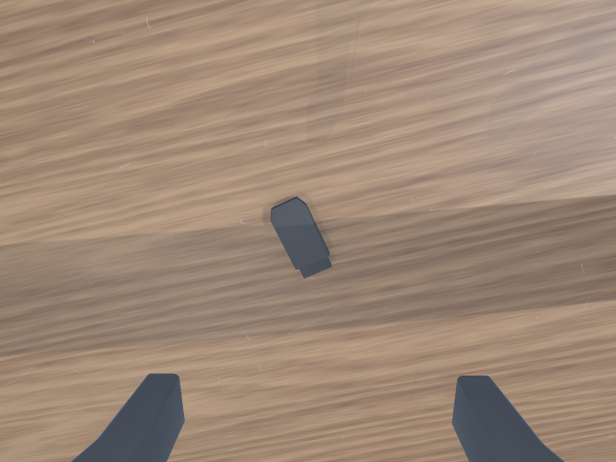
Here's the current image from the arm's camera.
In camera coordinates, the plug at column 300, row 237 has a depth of 8.6 inches.
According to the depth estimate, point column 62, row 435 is 10.9 inches from the camera.
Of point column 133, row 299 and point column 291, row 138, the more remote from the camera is point column 133, row 299.
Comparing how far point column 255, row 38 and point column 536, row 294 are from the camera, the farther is point column 536, row 294.
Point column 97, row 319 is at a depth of 9.7 inches.
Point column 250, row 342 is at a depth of 9.8 inches.
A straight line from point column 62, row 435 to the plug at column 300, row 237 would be 9.3 inches long.
